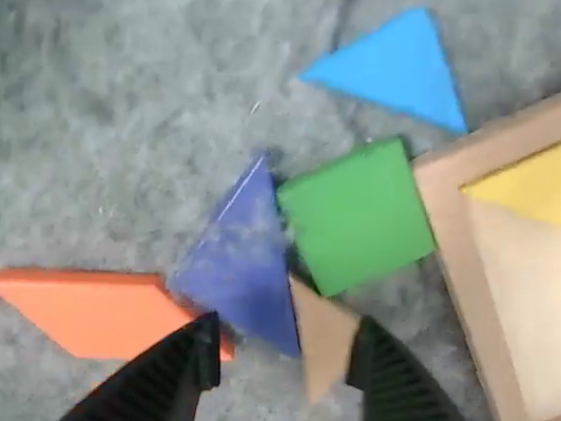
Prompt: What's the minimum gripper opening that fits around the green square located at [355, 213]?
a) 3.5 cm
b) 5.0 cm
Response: a

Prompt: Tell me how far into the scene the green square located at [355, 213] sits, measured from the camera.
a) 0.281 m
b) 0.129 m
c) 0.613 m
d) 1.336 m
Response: b

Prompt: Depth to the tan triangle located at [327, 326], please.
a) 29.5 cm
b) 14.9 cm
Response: b

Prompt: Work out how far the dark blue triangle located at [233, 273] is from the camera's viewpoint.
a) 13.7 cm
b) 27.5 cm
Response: a

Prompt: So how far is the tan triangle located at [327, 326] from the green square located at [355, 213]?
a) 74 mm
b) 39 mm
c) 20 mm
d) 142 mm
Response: b

